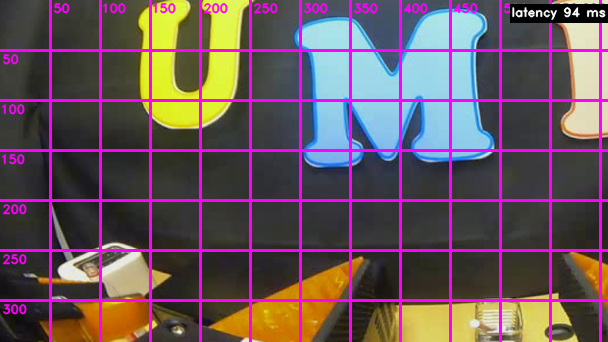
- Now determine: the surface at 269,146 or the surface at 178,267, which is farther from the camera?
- Seen from the camera, of the surface at 269,146 and the surface at 178,267 the further one is the surface at 178,267.
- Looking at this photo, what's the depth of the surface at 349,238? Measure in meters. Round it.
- As far as I can tell, the surface at 349,238 is 0.72 m from the camera.
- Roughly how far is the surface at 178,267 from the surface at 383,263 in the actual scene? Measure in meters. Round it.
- Straight-line distance, the surface at 178,267 to the surface at 383,263: 0.51 m.
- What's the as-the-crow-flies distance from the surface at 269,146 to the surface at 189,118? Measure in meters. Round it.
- The real-world distance between the surface at 269,146 and the surface at 189,118 is approximately 0.20 m.
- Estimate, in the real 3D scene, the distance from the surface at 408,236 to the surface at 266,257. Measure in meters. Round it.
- The vector from the surface at 408,236 to the surface at 266,257 has a length of 0.32 m.
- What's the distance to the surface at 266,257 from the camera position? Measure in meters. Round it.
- The distance between the lens and the surface at 266,257 is 0.80 m.
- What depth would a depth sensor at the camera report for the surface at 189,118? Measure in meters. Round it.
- The camera sees the surface at 189,118 at a depth of 0.77 m.
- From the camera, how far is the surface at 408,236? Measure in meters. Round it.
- The scene depth at the surface at 408,236 is 0.68 m.
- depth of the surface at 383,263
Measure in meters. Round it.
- The surface at 383,263 appears at a camera distance of 0.71 m.
